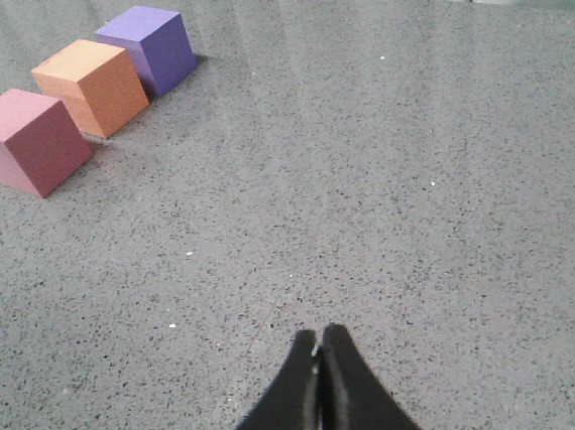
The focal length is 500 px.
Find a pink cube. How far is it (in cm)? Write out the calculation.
Position in the image: (43, 148)
Endpoints: (45, 96), (45, 195)
Apparent size = 195 − 96 = 99 px
True size ≈ 8.1 cm
Distance = focal length × true size ÷ apparent size = 500 × 8.1 ÷ 99 = 40.9 cm
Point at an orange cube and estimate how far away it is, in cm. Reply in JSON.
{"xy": [93, 76], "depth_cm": 43.0}
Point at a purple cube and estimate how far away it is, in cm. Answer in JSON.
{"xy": [153, 35], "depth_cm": 47.0}
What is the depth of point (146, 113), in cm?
48.5
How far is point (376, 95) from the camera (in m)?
0.465
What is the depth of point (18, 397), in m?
0.295
